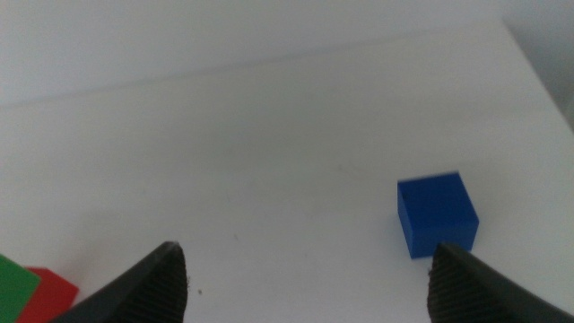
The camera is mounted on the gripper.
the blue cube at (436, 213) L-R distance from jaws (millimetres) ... right by 109
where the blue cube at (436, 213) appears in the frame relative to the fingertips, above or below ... above
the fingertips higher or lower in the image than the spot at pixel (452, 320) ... higher
